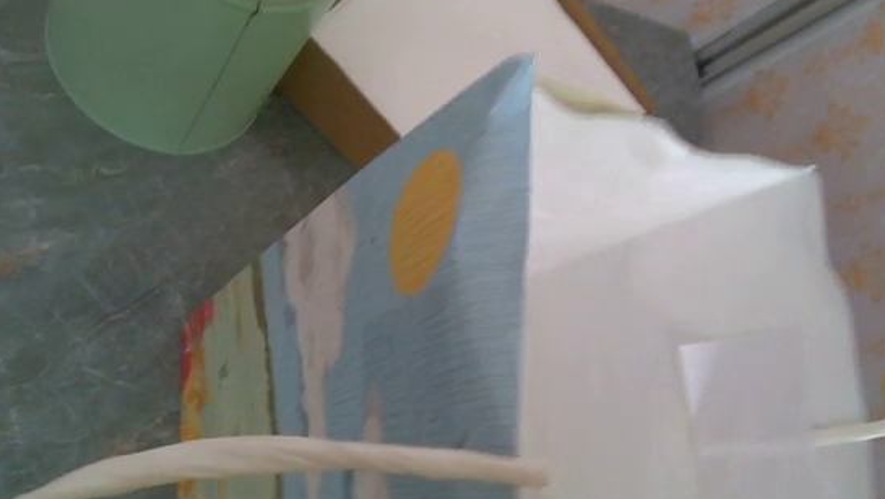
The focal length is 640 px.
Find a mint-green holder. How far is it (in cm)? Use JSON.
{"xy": [174, 33], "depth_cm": 24.7}
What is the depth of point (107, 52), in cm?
27.2
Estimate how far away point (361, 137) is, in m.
0.376
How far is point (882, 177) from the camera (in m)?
0.591
